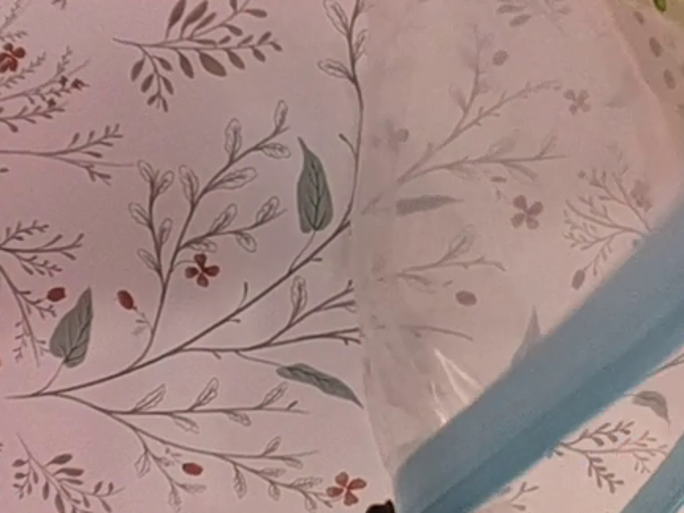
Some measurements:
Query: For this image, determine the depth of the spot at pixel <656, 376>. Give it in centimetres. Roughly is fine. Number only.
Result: 21
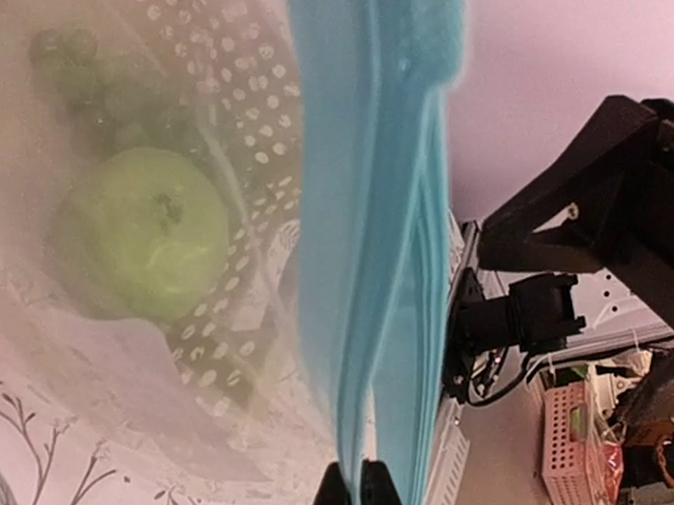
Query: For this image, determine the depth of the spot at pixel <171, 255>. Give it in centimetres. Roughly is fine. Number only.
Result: 18
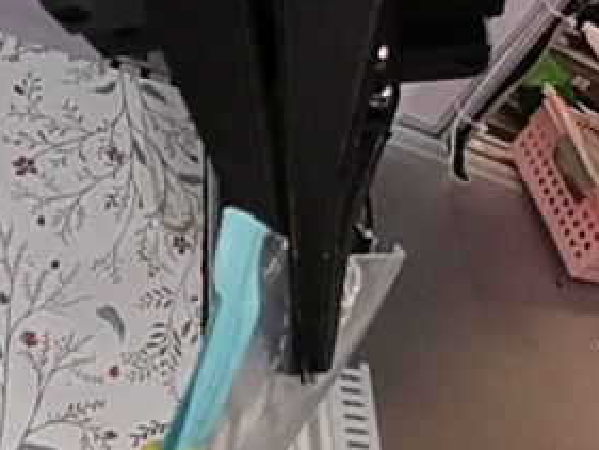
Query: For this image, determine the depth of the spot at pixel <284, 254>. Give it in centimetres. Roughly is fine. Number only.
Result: 13
